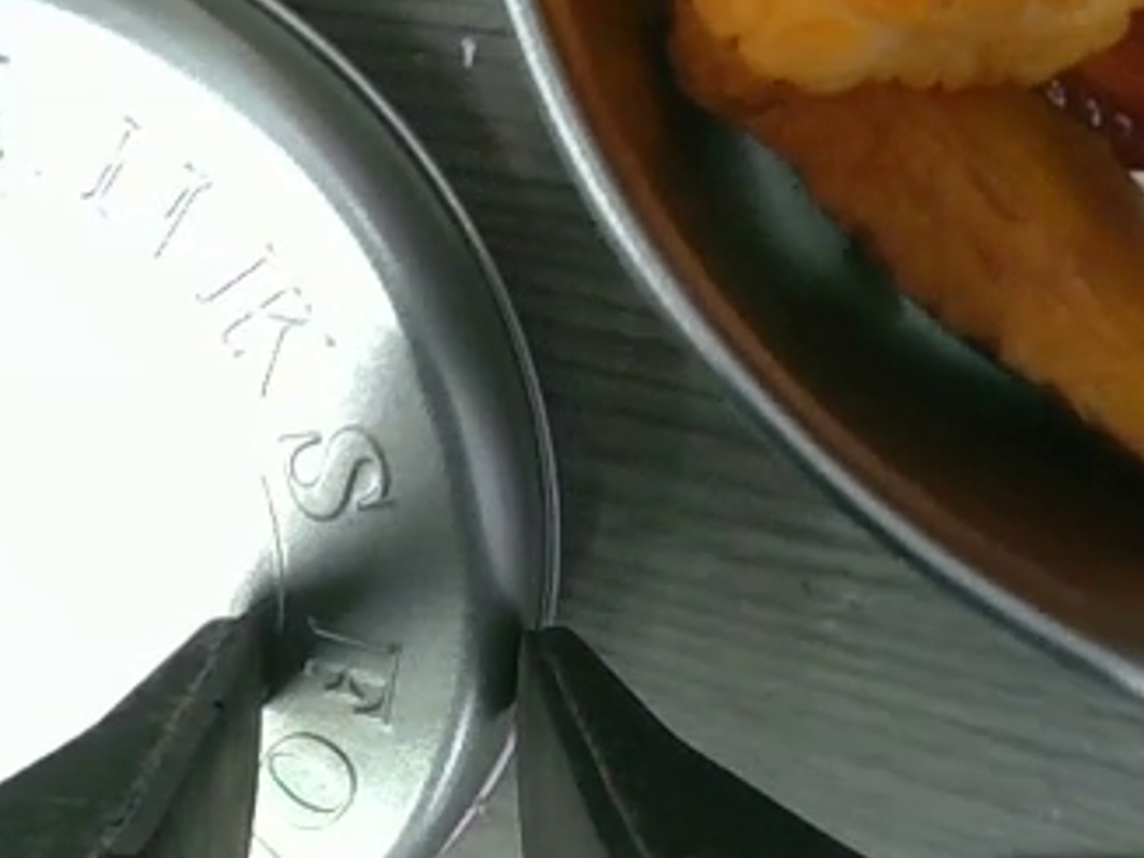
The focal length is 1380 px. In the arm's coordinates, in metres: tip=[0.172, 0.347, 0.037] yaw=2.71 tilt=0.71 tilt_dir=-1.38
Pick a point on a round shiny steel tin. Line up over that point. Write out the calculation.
Round shiny steel tin: at (40, 313)
Going straight down, the gripper lands at: (384, 653)
Offset right in the image ≈ -0.035 m
Offset up in the image ≈ 0.036 m
Image right, in the arm's axes = (cos(yaw), sin(yaw)) = (cos(2.71), sin(2.71)) = (-0.908, 0.418)
Image up, in the arm's axes = (-sin(yaw), cos(yaw)) = (-0.418, -0.908)
Move = offset right * image right + offset up * image up = -0.035 * (-0.908, 0.418) + 0.036 * (-0.418, -0.908) = (0.017, -0.047) m
Goal = tip + move = (0.172, 0.347) + (0.017, -0.047) = (0.189, 0.300) m
Length of the move = sqrt(0.017^2 + (-0.047)^2) = 0.050 m
Lined up already (within 0.02 m)? 0.050 >= 0.02, so no
